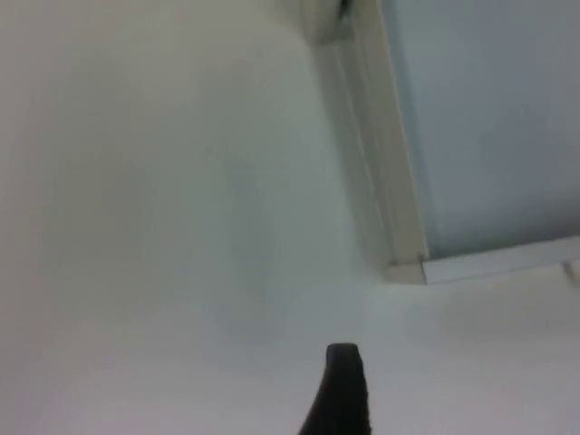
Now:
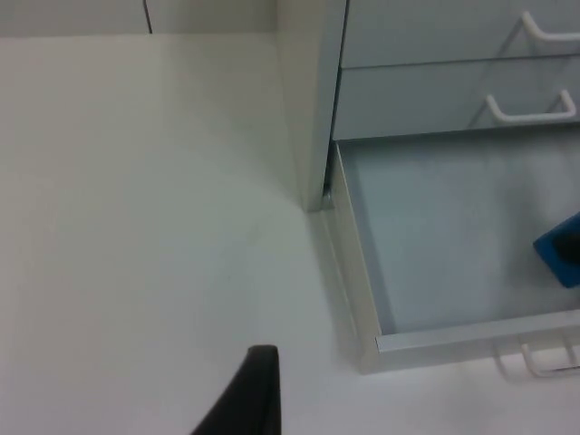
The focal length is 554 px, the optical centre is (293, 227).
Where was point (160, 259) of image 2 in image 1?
[109, 122]
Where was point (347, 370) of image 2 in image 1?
[370, 275]
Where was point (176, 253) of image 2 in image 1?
[130, 112]
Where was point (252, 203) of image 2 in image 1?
[234, 31]
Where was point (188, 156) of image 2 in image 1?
out of view
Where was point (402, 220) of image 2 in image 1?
[451, 56]
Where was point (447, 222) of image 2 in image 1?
[513, 57]
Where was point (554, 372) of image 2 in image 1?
out of view
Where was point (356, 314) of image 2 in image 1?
[383, 200]
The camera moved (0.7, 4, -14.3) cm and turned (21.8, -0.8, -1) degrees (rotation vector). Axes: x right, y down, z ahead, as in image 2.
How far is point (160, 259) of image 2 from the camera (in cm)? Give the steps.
Same point in image 1: (109, 122)
Lens distortion: small
Corrected for the turn = (109, 122) rotated by (-21.8, 0.8, 1) degrees = (118, 332)
Shift in y = 332 - 259 = 73 px
Pixels from centre = 332 - 227 = 105 px
Depth = (focal length × move down - pixels from centre × move ahead) / shift = (554 × 4 - 105 × (-14.3)) / 73 = (2216 - (-1501.5)) / 73 = 3717.5 / 73 = 50.9 cm
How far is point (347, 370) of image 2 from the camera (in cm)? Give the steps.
Same point in image 1: (370, 275)
Lens distortion: small
Corrected for the turn = (370, 275) rotated by (-21.8, 0.8, 1) degrees = (384, 508)
Shift in y = 508 - 370 = 138 px
Pixels from centre = 508 - 227 = 281 px
Depth = (focal length × move down - pixels from centre × move ahead) / shift = (554 × 4 - 281 × (-14.3)) / 138 = (2216 - (-4018.3)) / 138 = 6234.3 / 138 = 45.2 cm
